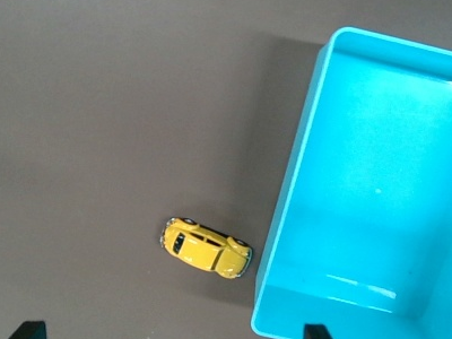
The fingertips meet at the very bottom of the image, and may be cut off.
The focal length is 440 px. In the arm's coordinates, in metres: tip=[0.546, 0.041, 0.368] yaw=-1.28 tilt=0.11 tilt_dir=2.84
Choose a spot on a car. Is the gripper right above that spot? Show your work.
Car: at (206, 249)
Spot straight below the gripper: (214, 160)
Error right in the image ~ -0.009 m
Error up in the image ~ -0.101 m
Image right, in the arm's axes = (cos(yaw), sin(yaw)) = (cos(-1.28), sin(-1.28)) = (0.287, -0.958)
Image up, in the arm's axes = (-sin(yaw), cos(yaw)) = (0.958, 0.287)
Move = error right * image right + error up * image up = -0.009 * (0.287, -0.958) + (-0.101) * (0.958, 0.287) = (-0.099, -0.020) m
Target = tip + move = (0.546, 0.041) + (-0.099, -0.020) = (0.447, 0.021) m
Length of the move = sqrt((-0.099)**2 + (-0.020)**2) = 0.101 m
Lined up (within 0.02 m)? 0.101 >= 0.02, so no
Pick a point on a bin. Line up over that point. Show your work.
Bin: at (290, 190)
Spot straight below the gripper: (214, 160)
Error right in the image ~ 0.077 m
Error up in the image ~ -0.011 m
Image right, in the arm's axes = (cos(yaw), sin(yaw)) = (cos(-1.28), sin(-1.28)) = (0.287, -0.958)
Image up, in the arm's axes = (-sin(yaw), cos(yaw)) = (0.958, 0.287)
Move = error right * image right + error up * image up = 0.077 * (0.287, -0.958) + (-0.011) * (0.958, 0.287) = (0.012, -0.077) m
Target = tip + move = (0.546, 0.041) + (0.012, -0.077) = (0.558, -0.036) m
Length of the move = sqrt(0.012**2 + (-0.077)**2) = 0.078 m
Already lined up (within 0.02 m)? 0.078 >= 0.02, so no
